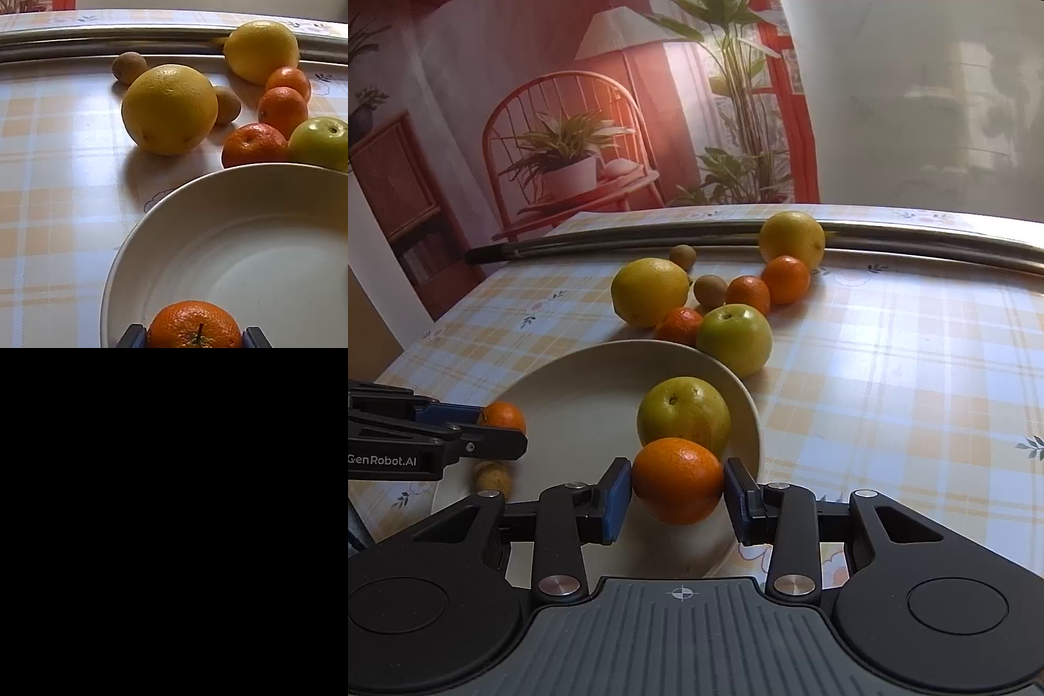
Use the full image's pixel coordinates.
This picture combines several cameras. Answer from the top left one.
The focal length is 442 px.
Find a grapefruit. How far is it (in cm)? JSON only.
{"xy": [170, 109], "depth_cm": 24.1}
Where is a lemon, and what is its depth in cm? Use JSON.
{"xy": [262, 50], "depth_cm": 32.5}
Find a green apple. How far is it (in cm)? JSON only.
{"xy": [326, 146], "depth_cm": 24.3}
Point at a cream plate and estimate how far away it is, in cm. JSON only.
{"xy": [258, 246], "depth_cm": 22.5}
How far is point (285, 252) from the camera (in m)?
0.23
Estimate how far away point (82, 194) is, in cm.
24.4
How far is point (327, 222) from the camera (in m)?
0.24
